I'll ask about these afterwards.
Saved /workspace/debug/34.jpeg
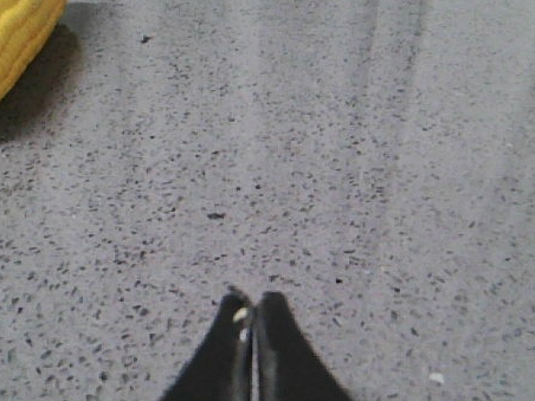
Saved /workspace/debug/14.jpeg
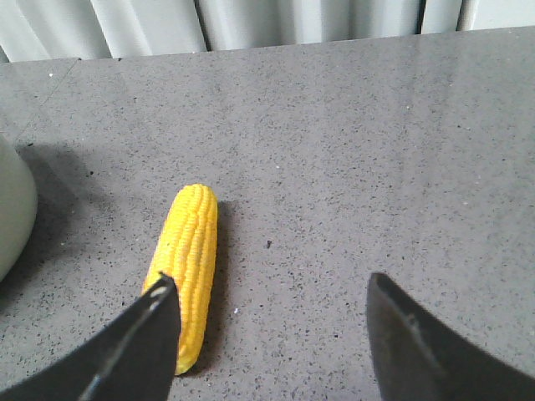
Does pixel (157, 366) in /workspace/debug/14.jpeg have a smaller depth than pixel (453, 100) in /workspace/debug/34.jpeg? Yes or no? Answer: Yes
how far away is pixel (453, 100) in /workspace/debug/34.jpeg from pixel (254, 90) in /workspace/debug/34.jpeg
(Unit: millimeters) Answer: 97
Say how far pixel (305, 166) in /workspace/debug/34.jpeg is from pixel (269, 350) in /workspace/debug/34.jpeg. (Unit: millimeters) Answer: 147
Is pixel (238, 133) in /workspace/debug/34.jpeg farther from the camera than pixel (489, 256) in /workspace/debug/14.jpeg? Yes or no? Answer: No
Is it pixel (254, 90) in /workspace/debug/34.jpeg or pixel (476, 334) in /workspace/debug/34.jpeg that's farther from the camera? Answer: pixel (254, 90) in /workspace/debug/34.jpeg
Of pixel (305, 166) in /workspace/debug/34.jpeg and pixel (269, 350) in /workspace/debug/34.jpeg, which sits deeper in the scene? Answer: pixel (305, 166) in /workspace/debug/34.jpeg
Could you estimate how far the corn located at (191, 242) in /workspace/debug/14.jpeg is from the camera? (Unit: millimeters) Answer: 313
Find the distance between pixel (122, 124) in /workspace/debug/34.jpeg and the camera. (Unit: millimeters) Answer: 253
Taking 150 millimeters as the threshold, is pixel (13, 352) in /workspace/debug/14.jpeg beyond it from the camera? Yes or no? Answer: Yes
